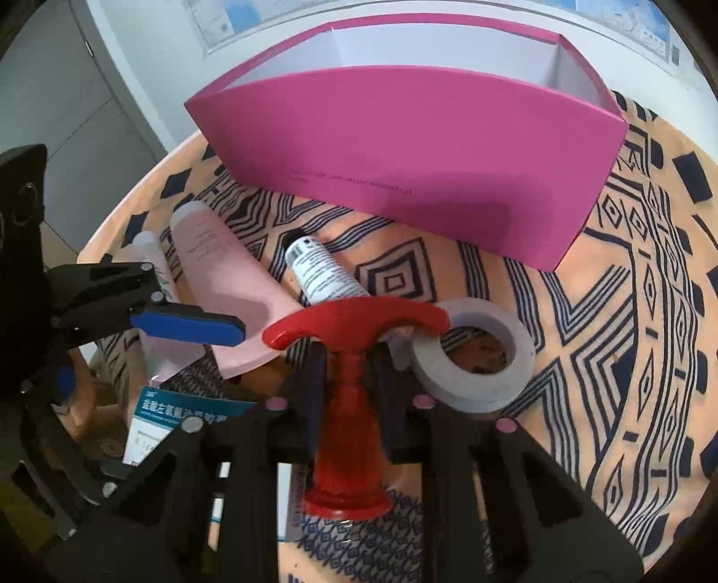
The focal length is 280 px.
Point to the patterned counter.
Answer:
(628,359)

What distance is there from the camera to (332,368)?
0.106m

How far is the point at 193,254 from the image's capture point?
17.0 centimetres

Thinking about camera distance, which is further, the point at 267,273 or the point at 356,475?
the point at 267,273

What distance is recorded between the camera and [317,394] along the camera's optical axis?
0.081m

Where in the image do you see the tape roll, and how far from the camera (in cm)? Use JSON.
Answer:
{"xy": [476, 359], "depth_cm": 12.1}

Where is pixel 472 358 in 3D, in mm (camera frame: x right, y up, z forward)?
(60, -37, 121)

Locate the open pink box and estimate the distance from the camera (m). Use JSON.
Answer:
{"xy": [404, 148], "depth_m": 0.122}

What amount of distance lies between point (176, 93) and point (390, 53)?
903 millimetres

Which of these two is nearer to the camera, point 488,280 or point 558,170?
point 558,170

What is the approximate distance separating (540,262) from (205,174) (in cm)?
35.0

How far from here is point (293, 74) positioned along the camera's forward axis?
0.358ft

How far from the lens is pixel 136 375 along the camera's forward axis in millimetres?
157

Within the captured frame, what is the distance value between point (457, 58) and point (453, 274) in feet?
0.891

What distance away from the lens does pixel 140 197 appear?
0.321 metres

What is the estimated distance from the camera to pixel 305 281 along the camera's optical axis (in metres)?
0.148

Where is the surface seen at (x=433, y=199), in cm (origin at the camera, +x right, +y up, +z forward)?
(4.7, 4.6, 14.3)

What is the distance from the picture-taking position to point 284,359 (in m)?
0.143

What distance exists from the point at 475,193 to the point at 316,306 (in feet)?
0.309

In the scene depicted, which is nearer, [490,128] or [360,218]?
[490,128]
